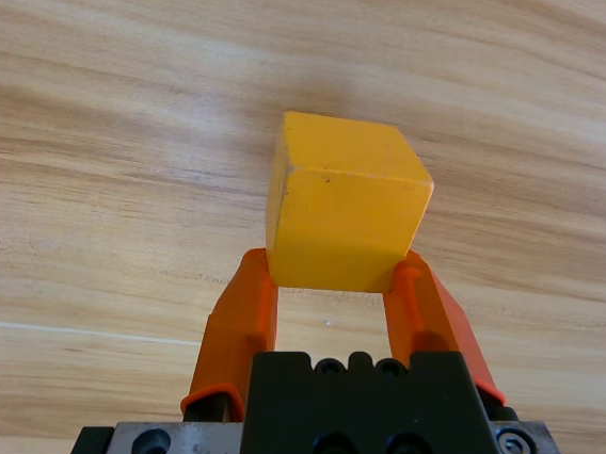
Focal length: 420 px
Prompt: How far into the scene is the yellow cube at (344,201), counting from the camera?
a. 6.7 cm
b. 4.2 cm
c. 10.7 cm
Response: c

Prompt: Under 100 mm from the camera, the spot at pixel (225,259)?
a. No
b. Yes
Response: a

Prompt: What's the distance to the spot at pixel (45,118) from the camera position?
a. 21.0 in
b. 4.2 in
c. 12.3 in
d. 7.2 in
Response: d

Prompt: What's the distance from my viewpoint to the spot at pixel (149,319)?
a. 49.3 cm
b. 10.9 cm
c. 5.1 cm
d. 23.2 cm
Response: d

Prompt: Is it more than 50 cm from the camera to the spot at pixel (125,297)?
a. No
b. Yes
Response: a

